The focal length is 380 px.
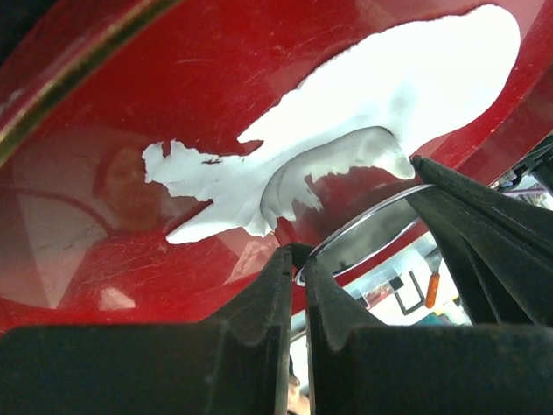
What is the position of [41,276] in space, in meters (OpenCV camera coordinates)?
(-0.072, 0.021, 0.121)

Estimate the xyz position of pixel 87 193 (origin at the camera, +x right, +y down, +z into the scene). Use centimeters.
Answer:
(-4.8, -0.3, 10.1)

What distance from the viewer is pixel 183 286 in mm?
189

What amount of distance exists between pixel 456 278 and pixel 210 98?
124 millimetres

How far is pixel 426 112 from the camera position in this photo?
0.149 metres

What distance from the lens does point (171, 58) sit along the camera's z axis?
0.078 m

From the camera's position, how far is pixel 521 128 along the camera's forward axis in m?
0.223

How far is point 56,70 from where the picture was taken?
6.1 cm

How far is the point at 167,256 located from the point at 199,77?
8.8 centimetres

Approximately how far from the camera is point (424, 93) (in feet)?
0.446

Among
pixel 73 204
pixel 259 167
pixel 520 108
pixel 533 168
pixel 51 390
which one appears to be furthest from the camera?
pixel 533 168

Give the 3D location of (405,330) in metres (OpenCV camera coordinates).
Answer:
(0.012, 0.011, 0.033)

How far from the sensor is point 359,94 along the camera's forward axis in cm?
12.1

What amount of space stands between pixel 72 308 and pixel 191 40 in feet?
0.384

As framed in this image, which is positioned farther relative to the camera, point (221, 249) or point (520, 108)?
point (520, 108)

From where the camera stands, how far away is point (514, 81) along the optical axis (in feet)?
0.607

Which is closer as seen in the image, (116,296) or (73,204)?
(73,204)

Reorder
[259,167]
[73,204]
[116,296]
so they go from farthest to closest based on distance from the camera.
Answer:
[116,296], [259,167], [73,204]

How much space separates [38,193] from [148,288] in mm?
87

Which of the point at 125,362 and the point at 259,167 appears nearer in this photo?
the point at 125,362

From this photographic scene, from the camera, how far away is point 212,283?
204 mm

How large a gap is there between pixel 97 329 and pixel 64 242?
0.296ft

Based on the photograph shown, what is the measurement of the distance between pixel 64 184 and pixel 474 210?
0.127 metres
